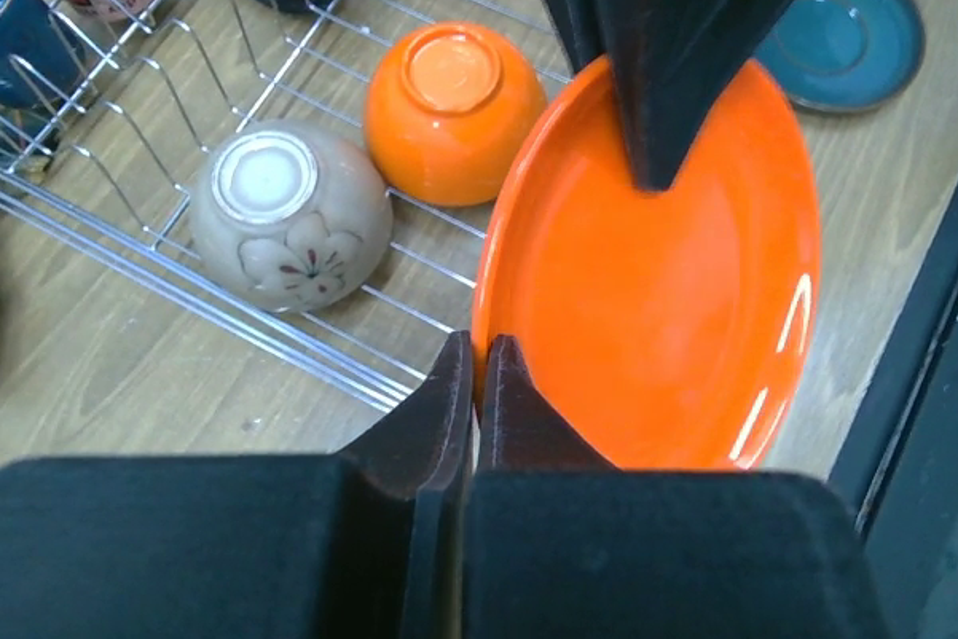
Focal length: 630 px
Looking down the gripper's axis, how far ahead of the tips is the orange plate at pixel (657, 309)?
=> 0.033 m
Does the dish rack at pixel (208, 62) appear on the right-hand side relative to the gripper? (Y/N)
=> N
how much do we shift the wrist sideways to center the fingers on the teal plate at pixel (845, 48)
=> right: 0.244 m
Forward distance along the gripper's axis, fingertips to the blue cup at pixel (34, 35)?
=> 0.256 m
My fingers vs the orange plate at pixel (657, 309): how far apart, left to right?
=> right: 0.051 m
Distance the end effector must still advance to draw even with the teal plate at pixel (845, 48)?
=> 0.325 m
